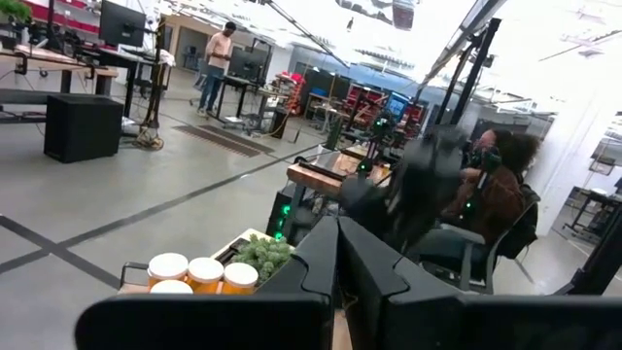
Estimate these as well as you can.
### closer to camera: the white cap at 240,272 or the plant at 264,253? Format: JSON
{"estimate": "white cap"}

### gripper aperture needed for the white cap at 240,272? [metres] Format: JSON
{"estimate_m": 0.043}

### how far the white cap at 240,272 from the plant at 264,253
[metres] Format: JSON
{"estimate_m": 0.222}

